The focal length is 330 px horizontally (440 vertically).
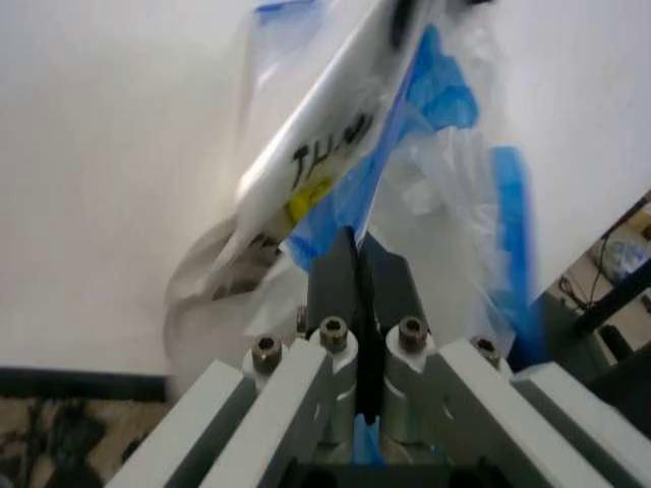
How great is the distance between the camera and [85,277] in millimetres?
377

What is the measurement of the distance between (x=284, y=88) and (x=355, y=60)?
5.6 cm

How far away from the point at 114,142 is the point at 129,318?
202mm

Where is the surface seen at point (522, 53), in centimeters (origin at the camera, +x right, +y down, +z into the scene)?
(20.2, -14.8, 33.9)

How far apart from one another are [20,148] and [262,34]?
22.6 centimetres

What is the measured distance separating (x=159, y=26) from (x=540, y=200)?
501 millimetres

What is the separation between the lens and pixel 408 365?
0.276 ft

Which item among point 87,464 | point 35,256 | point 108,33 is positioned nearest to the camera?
point 108,33

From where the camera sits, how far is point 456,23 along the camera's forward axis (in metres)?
0.293

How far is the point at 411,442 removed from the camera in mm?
91

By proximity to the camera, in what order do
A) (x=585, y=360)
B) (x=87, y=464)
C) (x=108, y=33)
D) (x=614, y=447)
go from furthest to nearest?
(x=585, y=360)
(x=87, y=464)
(x=108, y=33)
(x=614, y=447)

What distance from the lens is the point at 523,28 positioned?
1.068ft

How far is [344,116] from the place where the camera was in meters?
0.285

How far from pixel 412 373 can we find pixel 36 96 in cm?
33.7

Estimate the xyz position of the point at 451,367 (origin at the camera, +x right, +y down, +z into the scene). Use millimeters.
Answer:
(27, 20, 72)

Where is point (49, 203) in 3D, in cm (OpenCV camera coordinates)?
(-27.0, -3.1, 32.1)

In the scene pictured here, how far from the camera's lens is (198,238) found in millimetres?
375

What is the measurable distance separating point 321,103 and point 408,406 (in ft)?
0.617

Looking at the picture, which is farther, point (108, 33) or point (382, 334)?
point (108, 33)

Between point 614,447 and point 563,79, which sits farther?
point 563,79

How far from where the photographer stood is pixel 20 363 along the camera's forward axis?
1.416ft

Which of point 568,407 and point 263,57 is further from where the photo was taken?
point 263,57

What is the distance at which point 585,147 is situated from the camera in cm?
43.8
